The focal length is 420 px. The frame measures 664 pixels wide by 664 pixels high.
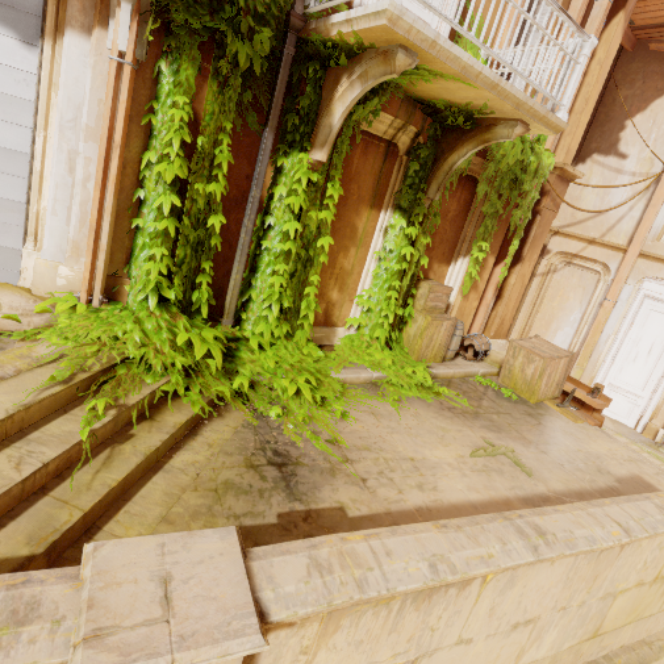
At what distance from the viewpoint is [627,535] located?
9.66 feet

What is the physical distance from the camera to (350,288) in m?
7.53

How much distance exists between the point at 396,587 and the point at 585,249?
12422 millimetres

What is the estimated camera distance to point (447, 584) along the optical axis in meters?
2.29

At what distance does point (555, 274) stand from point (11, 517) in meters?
13.5

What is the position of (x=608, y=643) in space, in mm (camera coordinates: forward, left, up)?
(3780, -2376, -2662)

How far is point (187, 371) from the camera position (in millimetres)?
4978

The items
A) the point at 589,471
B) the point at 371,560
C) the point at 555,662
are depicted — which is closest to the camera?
the point at 371,560

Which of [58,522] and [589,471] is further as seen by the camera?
[589,471]

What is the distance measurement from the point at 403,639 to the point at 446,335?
6.43 meters

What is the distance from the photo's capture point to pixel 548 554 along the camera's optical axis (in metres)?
2.56

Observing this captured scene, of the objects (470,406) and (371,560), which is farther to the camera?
(470,406)

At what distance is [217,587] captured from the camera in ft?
5.73

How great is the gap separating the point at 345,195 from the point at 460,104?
211 cm

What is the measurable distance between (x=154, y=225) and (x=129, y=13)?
205 centimetres

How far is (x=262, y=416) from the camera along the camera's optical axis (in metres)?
5.20

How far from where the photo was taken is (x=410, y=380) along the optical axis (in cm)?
724

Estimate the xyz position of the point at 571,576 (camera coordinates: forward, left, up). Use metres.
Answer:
(2.89, -1.59, -1.61)

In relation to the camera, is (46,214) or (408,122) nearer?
(46,214)

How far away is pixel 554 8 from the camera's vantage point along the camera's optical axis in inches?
194

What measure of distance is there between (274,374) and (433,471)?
7.95 feet

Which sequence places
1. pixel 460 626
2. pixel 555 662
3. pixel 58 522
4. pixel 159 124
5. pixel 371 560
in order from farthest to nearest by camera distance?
pixel 159 124
pixel 555 662
pixel 58 522
pixel 460 626
pixel 371 560

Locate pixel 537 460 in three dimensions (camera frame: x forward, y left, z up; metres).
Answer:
(6.09, -2.92, -1.81)
